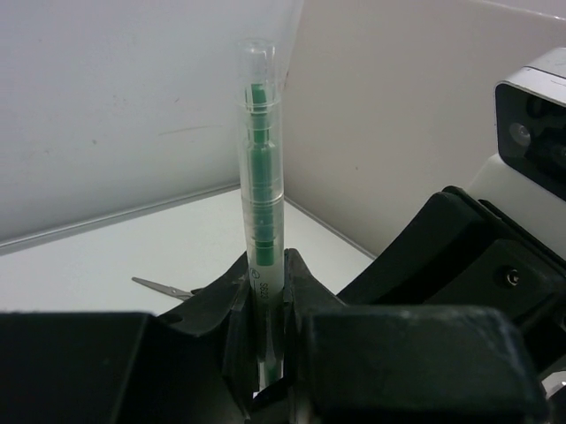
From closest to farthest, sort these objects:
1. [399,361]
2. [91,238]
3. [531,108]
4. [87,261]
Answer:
[399,361] → [531,108] → [87,261] → [91,238]

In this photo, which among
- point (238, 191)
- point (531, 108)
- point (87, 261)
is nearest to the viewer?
point (531, 108)

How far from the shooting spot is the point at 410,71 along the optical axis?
0.694 m

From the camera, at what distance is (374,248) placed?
0.853m

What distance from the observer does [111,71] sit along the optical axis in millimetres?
585

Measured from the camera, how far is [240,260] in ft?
0.409

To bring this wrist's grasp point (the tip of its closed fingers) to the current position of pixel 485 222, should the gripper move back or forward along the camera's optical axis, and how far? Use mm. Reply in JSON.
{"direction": "back", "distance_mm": 22}

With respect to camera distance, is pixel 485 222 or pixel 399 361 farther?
pixel 485 222

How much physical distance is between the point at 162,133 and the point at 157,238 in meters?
0.227

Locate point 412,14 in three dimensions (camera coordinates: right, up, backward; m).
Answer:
(0.247, 0.392, -0.663)

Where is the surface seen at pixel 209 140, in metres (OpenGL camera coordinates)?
(-0.185, 0.184, -0.838)

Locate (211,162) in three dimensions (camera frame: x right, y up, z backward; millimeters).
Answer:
(-188, 137, -884)

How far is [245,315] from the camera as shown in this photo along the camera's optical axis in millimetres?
96

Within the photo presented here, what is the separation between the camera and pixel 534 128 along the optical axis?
118mm

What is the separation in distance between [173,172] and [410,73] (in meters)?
0.557

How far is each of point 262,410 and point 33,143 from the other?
2.012 feet

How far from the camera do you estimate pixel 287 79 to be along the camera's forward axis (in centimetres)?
90.0

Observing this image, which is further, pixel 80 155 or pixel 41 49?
pixel 80 155

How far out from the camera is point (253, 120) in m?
0.079

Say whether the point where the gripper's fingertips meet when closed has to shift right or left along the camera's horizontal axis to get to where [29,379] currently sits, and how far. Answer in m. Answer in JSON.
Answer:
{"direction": "left", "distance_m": 0.017}

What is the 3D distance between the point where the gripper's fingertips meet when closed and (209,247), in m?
0.547

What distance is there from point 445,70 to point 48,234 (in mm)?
792

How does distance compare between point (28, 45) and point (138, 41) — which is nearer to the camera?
point (28, 45)

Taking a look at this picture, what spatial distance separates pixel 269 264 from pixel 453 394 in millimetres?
68

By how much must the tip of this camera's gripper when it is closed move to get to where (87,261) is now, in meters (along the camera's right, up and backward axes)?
(-0.318, -0.056, -0.411)

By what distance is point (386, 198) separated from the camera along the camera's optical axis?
80.1 centimetres

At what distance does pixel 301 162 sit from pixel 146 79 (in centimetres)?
43.8
